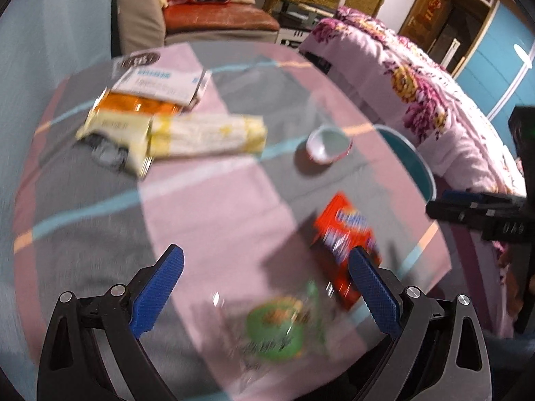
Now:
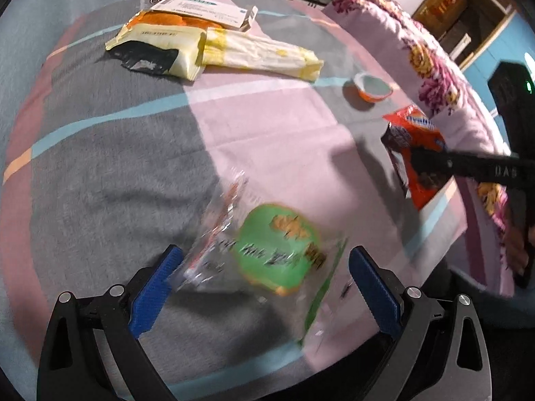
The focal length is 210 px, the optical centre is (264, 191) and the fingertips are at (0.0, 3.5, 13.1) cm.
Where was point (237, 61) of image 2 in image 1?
[181, 150]
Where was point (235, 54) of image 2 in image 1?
[179, 142]
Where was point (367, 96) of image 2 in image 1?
[318, 160]
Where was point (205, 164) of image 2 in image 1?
[151, 259]
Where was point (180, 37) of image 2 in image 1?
[131, 129]
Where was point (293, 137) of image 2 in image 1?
[229, 228]
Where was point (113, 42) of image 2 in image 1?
[82, 131]
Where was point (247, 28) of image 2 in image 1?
[197, 103]
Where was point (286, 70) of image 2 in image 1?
[229, 150]
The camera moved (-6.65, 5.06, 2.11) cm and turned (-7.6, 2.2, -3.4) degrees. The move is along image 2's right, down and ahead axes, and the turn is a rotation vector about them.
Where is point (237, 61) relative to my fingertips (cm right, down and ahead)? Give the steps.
Same point in image 1: (181, 150)
Lens distortion: significant, but it mostly cancels in the depth
With the camera's turn undone = (181, 150) rotated by (7.6, -2.2, 3.4) degrees = (172, 114)
Parallax in x = 172 − 237 = -65 px
Pixels from centre = 172 − 264 = -92 px
Depth = (focal length × move right − pixels from centre × move ahead) / parallax = (210 × (-6.65) − (-92) × 2.11) / (-65) = (-1396.5 − (-194.12)) / (-65) = -1202.38 / (-65) = 18.5 cm
Right of the camera ≈ -2.8 cm
Down from the camera ≈ -13.3 cm
Offset = (right, down, depth) − fingertips = (-2.8, -13.3, 18.5) − (0.0, 3.5, 13.1) = (-2.8, -16.8, 5.4) cm
Between the fingers? no
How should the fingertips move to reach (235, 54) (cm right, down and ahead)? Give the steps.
Same point in image 1: (179, 142)
Lens distortion: significant, but it mostly cancels in the depth
With the camera's turn undone = (179, 142) rotated by (7.6, -2.2, 3.4) degrees = (170, 105)
Parallax in x = 170 − 235 = -65 px
Pixels from centre = 170 − 264 = -94 px
Depth = (focal length × move right − pixels from centre × move ahead) / parallax = (210 × (-6.65) − (-94) × 2.11) / (-65) = (-1396.5 − (-198.34)) / (-65) = -1198.16 / (-65) = 18.4 cm
Right of the camera ≈ -3.0 cm
Down from the camera ≈ -14.3 cm
Offset = (right, down, depth) − fingertips = (-3.0, -14.3, 18.4) − (0.0, 3.5, 13.1) = (-3.0, -17.8, 5.3) cm
Between the fingers? no
